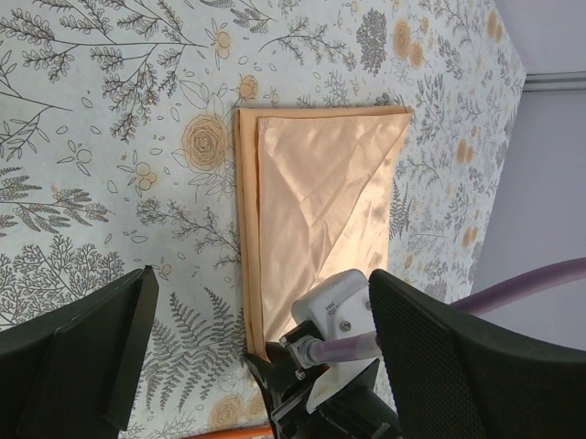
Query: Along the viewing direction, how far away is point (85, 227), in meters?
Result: ~0.221 meters
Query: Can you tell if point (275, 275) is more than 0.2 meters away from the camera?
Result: yes
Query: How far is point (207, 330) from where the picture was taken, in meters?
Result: ~0.308 meters
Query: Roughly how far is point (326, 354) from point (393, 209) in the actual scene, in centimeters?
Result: ~33.8 centimeters
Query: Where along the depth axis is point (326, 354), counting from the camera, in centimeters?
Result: ~19.7 centimeters
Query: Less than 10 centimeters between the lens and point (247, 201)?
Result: no
